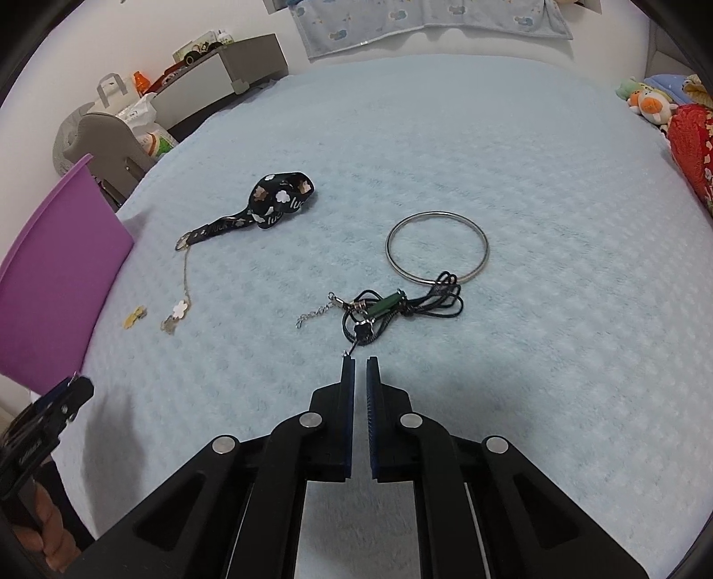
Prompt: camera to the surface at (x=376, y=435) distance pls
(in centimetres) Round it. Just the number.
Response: 8

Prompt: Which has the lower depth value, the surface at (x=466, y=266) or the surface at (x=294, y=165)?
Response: surface at (x=466, y=266)

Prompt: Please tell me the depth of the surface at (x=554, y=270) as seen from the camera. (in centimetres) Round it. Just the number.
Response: 15

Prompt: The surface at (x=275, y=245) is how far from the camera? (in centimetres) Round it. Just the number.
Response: 22

